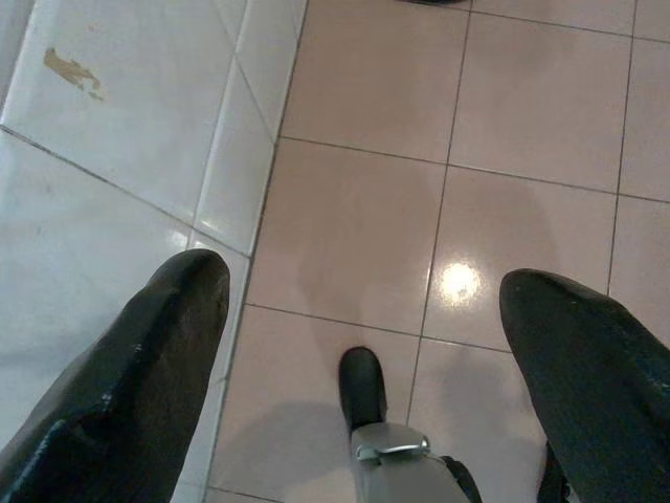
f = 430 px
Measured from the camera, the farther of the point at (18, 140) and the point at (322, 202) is the point at (322, 202).
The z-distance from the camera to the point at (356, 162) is 69.5 cm.
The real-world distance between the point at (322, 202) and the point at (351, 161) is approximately 8.2 cm.
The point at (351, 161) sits 69.5 cm from the camera.
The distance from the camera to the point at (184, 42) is 35.8 cm.
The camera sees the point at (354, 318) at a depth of 66.8 cm.
